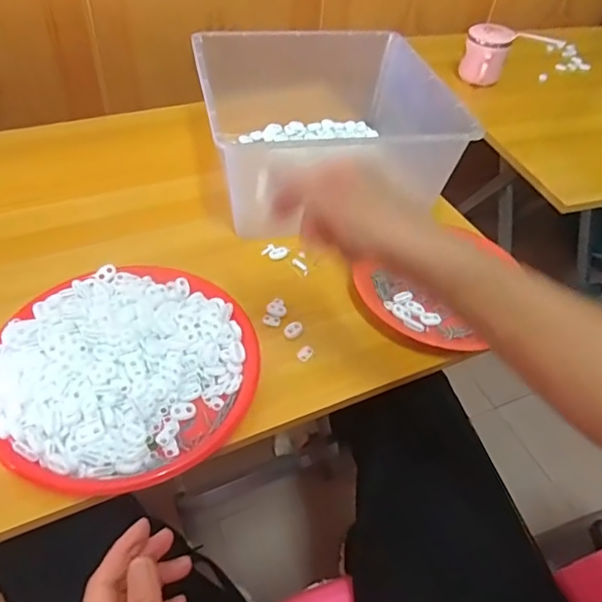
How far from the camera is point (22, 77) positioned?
0.867 meters

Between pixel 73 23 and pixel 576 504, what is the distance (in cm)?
121.1

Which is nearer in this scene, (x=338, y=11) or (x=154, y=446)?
(x=154, y=446)

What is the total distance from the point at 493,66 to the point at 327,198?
27.95 inches

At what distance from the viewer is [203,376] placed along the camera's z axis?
0.484 metres

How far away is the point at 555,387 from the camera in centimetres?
33.8

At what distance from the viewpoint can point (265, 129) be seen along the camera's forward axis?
78.2 centimetres

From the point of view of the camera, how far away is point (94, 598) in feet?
1.029

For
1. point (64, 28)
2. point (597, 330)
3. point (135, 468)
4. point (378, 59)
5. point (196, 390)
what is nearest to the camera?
point (597, 330)

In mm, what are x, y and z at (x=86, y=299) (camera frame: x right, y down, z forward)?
(-208, -1, 502)

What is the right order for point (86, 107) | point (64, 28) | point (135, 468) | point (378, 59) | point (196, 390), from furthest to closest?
point (86, 107) > point (64, 28) > point (378, 59) > point (196, 390) > point (135, 468)

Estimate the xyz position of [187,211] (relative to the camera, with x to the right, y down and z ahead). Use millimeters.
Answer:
(-147, -117, 675)

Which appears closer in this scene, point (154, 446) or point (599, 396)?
point (599, 396)

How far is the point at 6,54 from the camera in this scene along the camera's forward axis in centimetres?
83.2

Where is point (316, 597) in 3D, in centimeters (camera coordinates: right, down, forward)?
(1.6, 31.8, 56.7)

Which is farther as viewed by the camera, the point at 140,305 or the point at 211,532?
the point at 211,532

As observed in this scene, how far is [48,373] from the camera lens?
0.432 metres

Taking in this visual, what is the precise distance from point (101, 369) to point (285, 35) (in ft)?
1.748

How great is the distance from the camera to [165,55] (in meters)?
0.951

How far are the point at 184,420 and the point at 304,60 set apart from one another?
1.822 feet

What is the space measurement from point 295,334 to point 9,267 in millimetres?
330

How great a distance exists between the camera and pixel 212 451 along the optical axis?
1.464ft

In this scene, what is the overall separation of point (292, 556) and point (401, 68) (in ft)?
2.481
